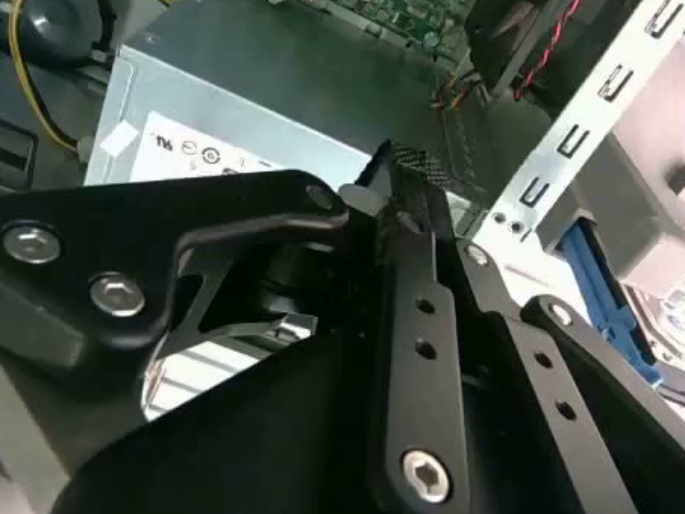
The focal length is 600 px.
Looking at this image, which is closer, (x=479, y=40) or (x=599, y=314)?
(x=479, y=40)

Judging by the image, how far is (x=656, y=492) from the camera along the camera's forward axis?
0.089m

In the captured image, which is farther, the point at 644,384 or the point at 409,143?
the point at 409,143

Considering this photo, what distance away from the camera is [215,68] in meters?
0.214

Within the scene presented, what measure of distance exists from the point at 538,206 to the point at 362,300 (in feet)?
0.408

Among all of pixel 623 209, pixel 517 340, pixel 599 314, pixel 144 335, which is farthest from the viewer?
pixel 599 314

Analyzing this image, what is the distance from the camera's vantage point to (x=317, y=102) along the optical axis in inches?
9.04

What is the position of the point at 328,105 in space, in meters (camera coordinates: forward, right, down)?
(0.233, -0.006, -0.059)

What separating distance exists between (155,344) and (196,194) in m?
0.033

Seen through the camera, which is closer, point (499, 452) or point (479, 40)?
point (499, 452)

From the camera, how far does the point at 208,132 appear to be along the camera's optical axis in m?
0.214

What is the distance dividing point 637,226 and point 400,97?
0.119 m

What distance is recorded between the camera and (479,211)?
219mm

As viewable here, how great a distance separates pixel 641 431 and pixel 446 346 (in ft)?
0.119

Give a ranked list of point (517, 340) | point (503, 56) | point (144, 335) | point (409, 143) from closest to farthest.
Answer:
1. point (144, 335)
2. point (517, 340)
3. point (503, 56)
4. point (409, 143)

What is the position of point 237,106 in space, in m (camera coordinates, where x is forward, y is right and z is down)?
(0.208, -0.037, -0.052)

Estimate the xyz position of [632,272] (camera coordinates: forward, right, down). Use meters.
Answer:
(0.252, 0.124, 0.006)

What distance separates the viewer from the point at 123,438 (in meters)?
0.063

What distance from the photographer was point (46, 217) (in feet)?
0.262

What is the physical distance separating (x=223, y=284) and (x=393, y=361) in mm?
39

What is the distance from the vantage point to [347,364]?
0.088 meters

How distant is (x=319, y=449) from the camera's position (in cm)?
7.2

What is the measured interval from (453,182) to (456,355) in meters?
0.149
